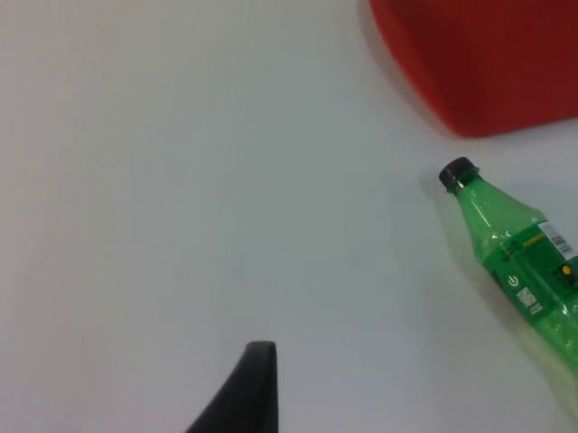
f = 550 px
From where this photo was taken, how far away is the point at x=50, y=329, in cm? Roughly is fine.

Depth: 42 centimeters.

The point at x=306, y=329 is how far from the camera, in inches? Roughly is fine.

I'd say 17 inches.

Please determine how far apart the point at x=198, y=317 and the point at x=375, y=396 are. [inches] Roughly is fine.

Best guess: 6 inches.

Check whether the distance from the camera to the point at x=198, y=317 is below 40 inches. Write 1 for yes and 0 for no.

1

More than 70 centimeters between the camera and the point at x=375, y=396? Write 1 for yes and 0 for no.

0

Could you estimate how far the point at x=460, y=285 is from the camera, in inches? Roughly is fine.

Close to 18 inches.

